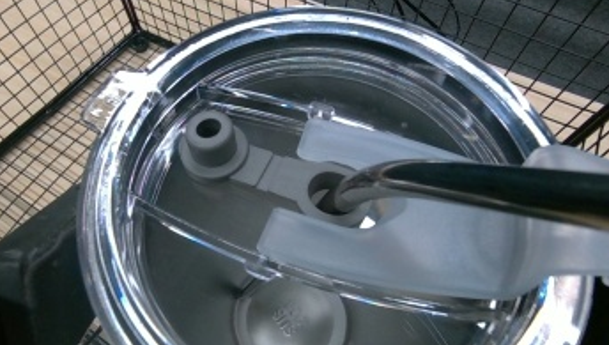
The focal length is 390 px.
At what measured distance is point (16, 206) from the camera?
0.788ft

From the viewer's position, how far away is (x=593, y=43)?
4.261 feet

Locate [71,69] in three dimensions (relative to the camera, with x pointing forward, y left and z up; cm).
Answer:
(30.4, 19.4, 8.5)

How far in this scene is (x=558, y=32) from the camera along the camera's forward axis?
1313 millimetres

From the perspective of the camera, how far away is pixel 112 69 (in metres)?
0.304

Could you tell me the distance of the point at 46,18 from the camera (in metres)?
0.328

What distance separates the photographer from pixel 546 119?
30.5 centimetres

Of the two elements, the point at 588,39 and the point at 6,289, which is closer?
the point at 6,289

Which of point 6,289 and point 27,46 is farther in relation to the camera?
point 27,46

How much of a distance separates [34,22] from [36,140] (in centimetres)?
14.2

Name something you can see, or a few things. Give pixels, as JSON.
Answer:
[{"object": "upright tumbler", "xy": [319, 206]}]

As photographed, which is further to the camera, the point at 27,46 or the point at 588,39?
the point at 588,39

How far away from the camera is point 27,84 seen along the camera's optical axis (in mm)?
292

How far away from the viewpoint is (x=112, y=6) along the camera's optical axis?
340 millimetres

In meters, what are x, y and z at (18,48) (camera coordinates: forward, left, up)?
(0.310, 0.247, 0.107)

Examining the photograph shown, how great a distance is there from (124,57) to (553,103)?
34.8 centimetres

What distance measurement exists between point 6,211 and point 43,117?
7.8 centimetres

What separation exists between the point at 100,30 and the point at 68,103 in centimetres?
8.6
